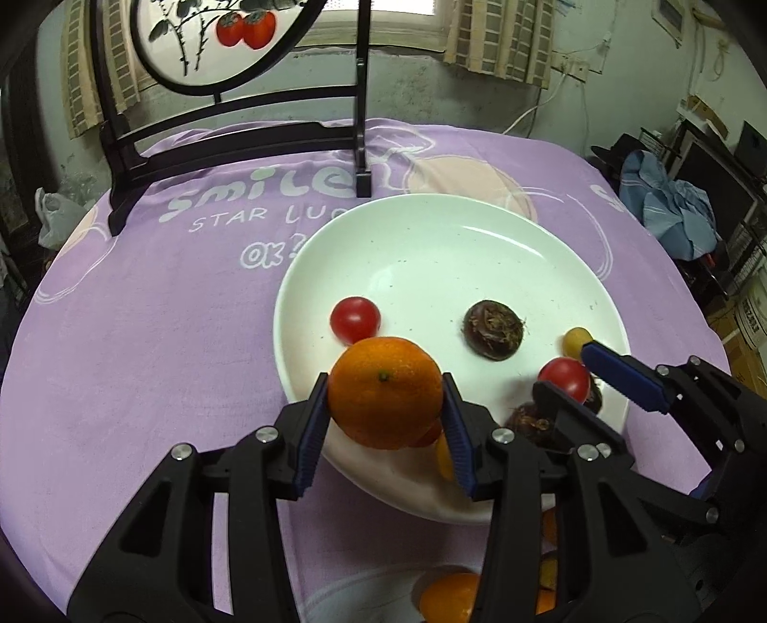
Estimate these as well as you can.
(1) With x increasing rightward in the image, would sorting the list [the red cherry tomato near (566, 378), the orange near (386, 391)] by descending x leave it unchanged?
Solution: yes
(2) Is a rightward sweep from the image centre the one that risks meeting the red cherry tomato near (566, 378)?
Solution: yes
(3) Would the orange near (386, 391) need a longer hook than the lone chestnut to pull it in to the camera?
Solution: no
